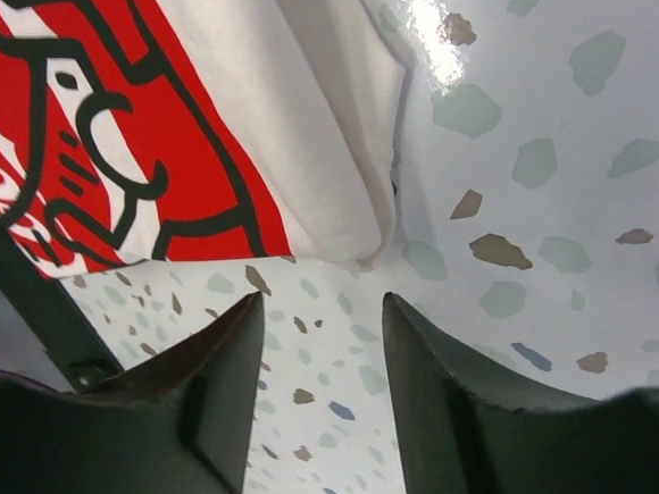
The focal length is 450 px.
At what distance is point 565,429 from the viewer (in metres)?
0.043

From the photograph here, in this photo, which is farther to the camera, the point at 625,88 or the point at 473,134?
the point at 473,134

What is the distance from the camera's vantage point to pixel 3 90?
0.560 feet

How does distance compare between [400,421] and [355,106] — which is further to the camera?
[355,106]

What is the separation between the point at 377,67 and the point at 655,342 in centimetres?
12.4

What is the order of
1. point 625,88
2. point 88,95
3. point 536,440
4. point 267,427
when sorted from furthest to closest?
point 267,427, point 88,95, point 625,88, point 536,440

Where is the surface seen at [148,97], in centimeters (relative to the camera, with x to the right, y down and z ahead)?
(-6.1, -5.1, 15.0)

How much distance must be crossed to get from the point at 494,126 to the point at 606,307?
6.9 centimetres

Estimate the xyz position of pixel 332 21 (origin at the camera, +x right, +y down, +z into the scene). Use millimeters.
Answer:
(1, -68, 135)

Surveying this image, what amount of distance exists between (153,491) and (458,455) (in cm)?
4.4

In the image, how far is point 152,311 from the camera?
0.299 m

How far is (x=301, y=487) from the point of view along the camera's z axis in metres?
0.328

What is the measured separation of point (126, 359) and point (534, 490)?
14.66 inches

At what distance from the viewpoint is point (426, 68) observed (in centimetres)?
13.3

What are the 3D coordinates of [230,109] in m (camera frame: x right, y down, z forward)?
(-0.028, -0.039, 0.126)

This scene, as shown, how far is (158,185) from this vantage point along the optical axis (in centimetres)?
17.1

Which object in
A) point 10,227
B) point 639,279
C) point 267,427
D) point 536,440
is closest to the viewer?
point 536,440

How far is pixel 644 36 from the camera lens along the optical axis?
0.346 ft

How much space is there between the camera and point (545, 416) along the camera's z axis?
0.044 m

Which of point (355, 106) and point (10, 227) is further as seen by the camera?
point (10, 227)

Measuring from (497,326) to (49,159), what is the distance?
7.69 inches

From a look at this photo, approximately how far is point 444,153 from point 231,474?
0.110 meters

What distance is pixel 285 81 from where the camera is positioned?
0.118 m
